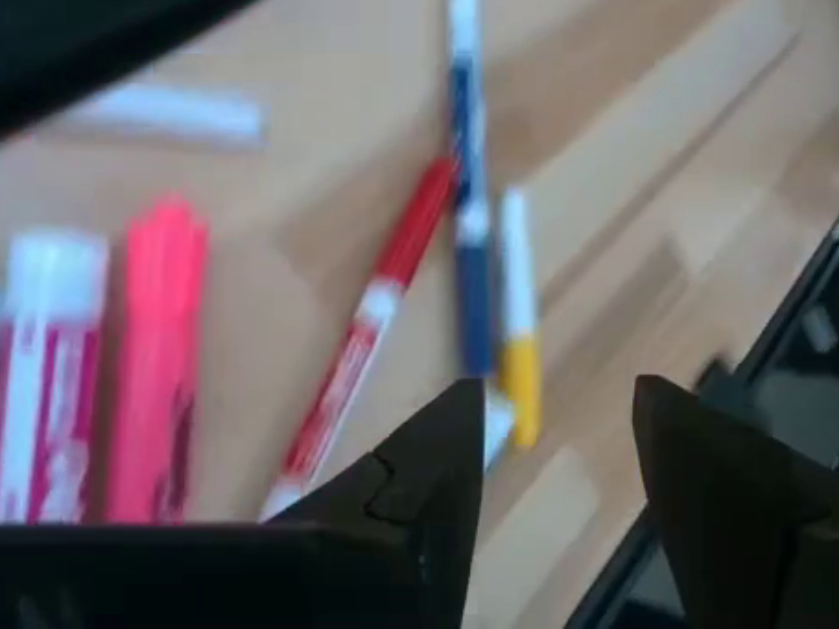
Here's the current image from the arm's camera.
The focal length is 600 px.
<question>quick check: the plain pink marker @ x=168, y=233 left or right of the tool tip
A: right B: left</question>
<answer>B</answer>
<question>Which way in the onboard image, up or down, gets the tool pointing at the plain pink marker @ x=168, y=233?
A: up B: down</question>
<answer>A</answer>
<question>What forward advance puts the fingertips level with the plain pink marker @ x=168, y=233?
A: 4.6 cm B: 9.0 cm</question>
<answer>A</answer>
